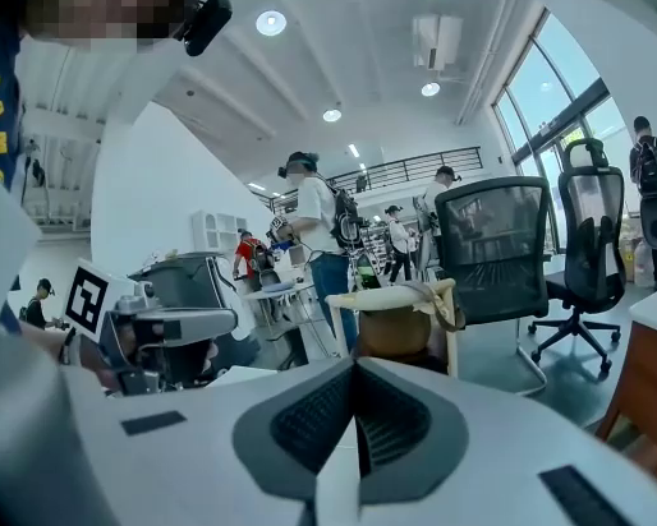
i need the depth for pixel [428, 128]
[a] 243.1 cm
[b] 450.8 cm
b
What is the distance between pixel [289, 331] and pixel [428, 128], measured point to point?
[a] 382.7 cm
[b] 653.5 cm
b
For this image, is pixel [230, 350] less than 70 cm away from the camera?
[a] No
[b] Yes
a
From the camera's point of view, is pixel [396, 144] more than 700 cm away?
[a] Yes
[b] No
b
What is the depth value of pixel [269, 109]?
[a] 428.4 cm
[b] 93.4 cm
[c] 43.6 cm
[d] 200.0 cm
a
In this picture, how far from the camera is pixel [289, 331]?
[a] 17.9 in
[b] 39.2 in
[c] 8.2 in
a
